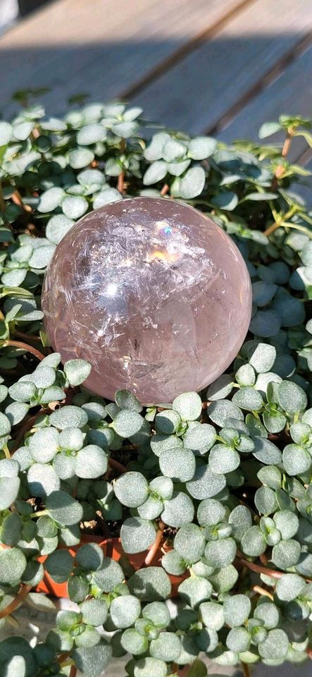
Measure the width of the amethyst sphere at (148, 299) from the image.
4.7 cm
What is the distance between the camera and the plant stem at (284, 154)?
30.7 cm
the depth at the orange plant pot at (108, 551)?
22.8 cm
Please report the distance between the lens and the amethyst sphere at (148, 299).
22.4 cm
